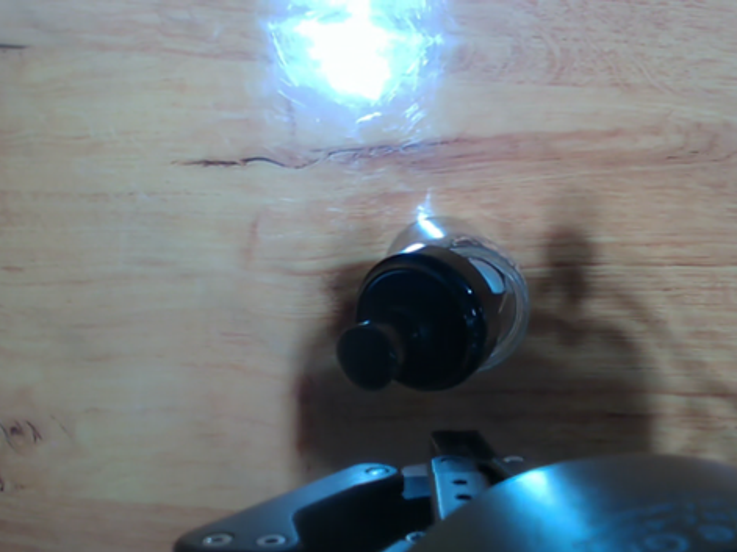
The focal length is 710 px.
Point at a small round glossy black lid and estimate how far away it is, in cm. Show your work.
Position in the image: (417, 343)
Endpoints: (356, 316), (497, 320)
Span in pixels = sqrt((497 - 356)^2 + (320 - 316)^2) = 141 px
Actual span: about 6.1 cm
Distance from the camera = focal length * actual span / span in pixels = 710 * 6.1 / 141 = 30.7 cm
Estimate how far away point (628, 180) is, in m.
0.407
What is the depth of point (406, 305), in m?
0.298
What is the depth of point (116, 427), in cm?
44.5
